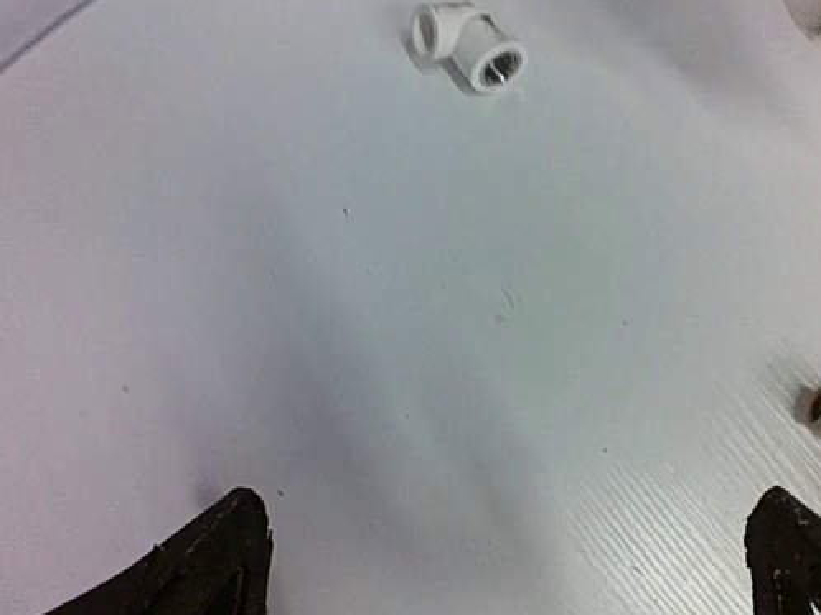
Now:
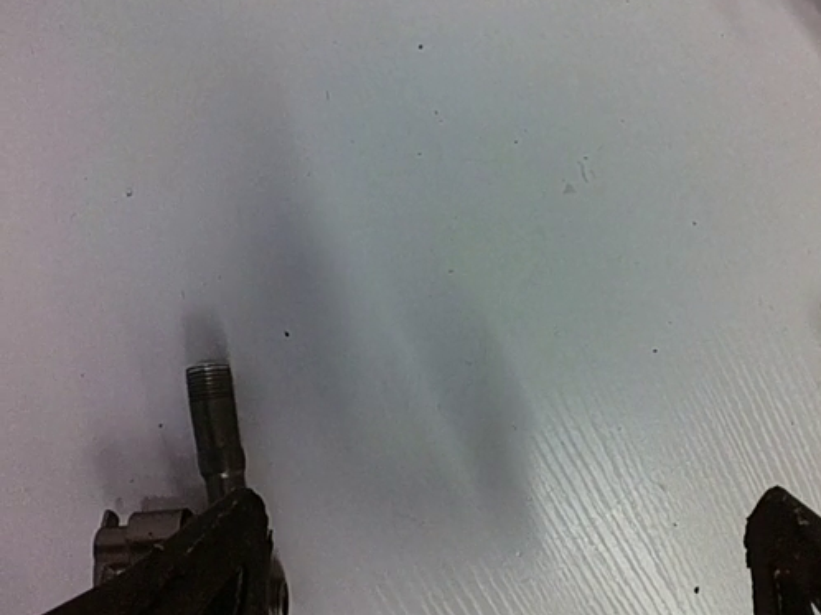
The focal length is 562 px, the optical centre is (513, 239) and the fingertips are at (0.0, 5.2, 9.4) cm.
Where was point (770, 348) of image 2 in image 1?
[721, 420]
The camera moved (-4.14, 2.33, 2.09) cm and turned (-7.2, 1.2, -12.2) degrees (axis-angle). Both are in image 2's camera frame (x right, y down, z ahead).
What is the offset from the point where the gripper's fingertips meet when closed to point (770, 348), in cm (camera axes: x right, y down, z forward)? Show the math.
Match in image 1: (721, 420)
Lens distortion: too large to triangulate
Estimated depth ≈ 23.5 cm
Right of the camera ≈ 11.8 cm
Down from the camera ≈ 5.0 cm
From the fingertips = (right, down, depth) − fingertips = (11.8, 5.0, 23.5) − (0.0, 5.2, 9.4) = (11.8, -0.2, 14.1) cm
Is that point where the fingertips would close? no
